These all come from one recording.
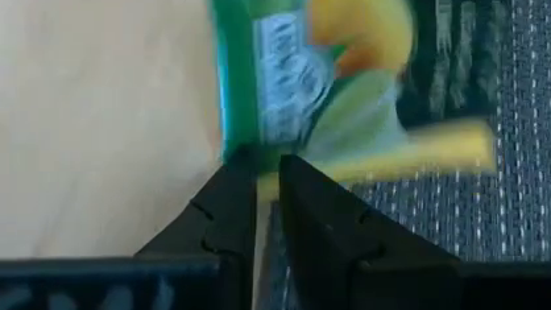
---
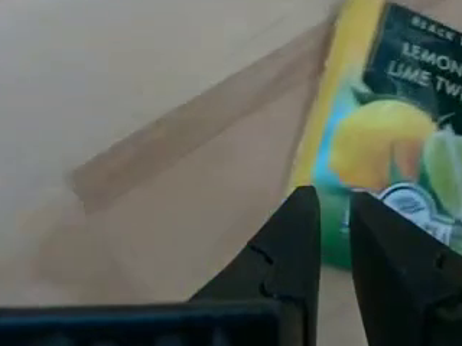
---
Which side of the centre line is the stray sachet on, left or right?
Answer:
right
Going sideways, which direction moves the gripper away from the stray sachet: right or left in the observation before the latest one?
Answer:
left
